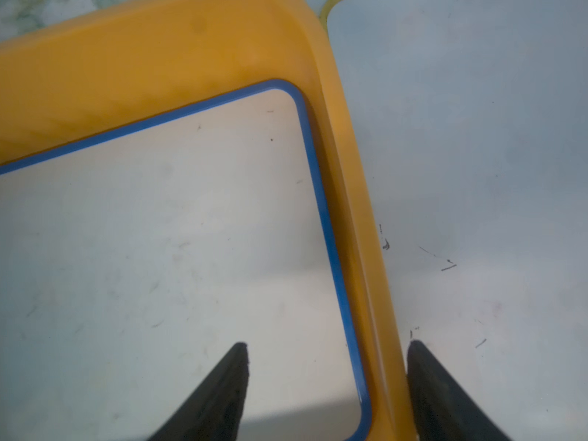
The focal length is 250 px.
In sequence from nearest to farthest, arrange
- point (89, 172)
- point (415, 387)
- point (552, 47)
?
point (415, 387)
point (552, 47)
point (89, 172)

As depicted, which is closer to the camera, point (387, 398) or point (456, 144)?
point (387, 398)

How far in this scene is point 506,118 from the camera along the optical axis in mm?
142

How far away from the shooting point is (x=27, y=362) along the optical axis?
19.1 centimetres

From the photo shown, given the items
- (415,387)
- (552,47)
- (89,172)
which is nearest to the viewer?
(415,387)

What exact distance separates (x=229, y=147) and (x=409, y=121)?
12.2cm

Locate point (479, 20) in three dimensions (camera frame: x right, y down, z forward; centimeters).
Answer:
(12.3, -12.4, 14.9)

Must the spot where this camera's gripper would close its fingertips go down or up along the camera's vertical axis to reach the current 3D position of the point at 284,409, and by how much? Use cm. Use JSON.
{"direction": "down", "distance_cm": 6.4}

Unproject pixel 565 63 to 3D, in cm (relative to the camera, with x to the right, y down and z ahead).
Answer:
(17.1, -9.3, 13.6)

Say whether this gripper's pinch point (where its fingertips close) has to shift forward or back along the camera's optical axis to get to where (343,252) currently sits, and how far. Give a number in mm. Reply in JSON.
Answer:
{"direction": "forward", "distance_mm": 59}

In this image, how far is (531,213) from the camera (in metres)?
0.136

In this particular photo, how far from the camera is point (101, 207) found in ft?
0.624

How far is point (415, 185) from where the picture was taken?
0.151 metres

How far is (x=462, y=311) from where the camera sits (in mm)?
141

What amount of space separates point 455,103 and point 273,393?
0.211 m

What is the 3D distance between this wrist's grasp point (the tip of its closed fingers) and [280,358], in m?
0.078

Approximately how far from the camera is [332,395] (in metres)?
0.156

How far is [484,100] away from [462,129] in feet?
0.073

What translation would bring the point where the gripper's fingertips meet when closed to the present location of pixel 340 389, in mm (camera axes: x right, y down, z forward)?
(19, 51, 60)

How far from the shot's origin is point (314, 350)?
160 millimetres

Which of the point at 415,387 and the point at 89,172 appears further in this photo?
the point at 89,172

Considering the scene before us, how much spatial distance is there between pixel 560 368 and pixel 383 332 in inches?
5.62

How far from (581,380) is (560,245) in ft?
0.238

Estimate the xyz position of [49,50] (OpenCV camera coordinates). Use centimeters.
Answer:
(-12.1, -7.9, 13.6)

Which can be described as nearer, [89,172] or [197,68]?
[197,68]

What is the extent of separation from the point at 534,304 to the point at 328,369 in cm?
12.9

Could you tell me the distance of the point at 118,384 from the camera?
0.583ft
